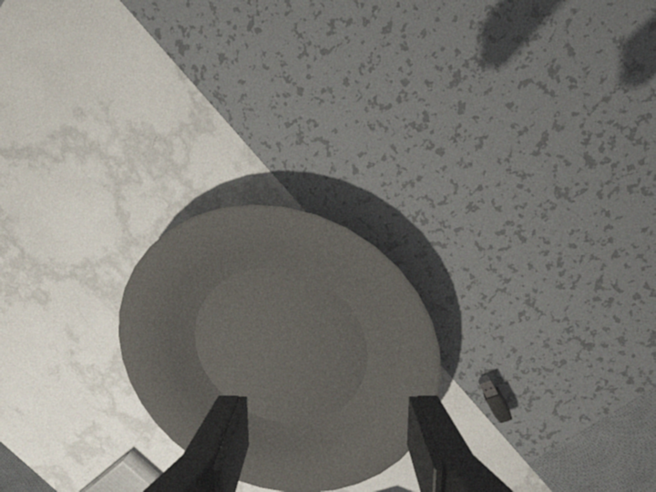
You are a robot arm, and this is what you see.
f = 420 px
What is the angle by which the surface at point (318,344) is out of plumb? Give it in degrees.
90
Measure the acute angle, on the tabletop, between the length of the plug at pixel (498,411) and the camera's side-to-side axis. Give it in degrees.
59
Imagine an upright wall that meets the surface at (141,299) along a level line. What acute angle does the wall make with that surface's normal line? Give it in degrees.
26
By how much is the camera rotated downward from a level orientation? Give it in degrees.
69
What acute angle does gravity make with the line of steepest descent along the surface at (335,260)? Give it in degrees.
64
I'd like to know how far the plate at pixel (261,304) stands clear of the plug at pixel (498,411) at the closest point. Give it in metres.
0.032
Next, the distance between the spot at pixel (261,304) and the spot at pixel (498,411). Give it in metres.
0.179
